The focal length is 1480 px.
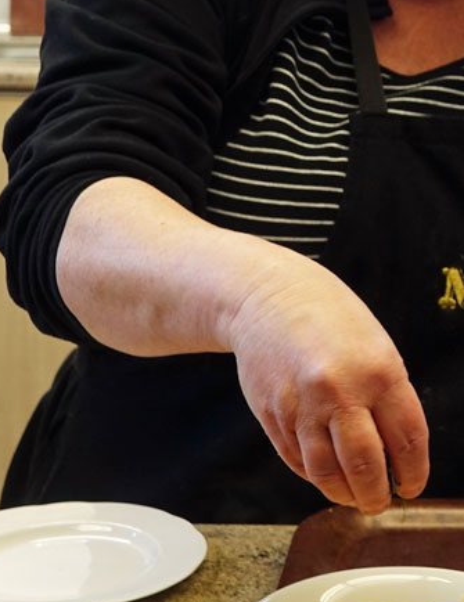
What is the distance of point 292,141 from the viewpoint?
1.26m

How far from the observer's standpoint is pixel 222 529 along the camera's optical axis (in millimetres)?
1186

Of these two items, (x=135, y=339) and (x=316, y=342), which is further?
(x=135, y=339)

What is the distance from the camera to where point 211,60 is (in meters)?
1.21

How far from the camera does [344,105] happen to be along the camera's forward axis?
50.2 inches

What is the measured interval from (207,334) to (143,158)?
213 mm

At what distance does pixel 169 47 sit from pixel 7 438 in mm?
1492

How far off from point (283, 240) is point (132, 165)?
220mm

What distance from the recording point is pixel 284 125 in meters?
1.26

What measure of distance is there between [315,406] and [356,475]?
50 millimetres

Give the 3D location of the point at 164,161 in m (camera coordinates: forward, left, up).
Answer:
(1.11, 0.05, 0.10)

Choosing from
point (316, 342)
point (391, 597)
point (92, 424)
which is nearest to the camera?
point (316, 342)

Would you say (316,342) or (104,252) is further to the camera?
(104,252)

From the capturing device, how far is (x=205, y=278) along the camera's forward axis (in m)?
0.92

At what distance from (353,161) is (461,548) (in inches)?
13.3

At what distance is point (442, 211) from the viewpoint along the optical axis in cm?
127

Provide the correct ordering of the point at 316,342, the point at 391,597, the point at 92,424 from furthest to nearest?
the point at 92,424 → the point at 391,597 → the point at 316,342

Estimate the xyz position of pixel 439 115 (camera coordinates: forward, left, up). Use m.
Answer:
(1.28, -0.18, 0.16)

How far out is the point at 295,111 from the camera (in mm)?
1261

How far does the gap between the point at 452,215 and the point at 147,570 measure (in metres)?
0.41

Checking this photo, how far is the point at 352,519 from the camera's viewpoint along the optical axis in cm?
115

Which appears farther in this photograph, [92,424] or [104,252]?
[92,424]

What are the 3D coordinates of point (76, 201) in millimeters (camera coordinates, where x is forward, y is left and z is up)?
(1052, 109, 71)
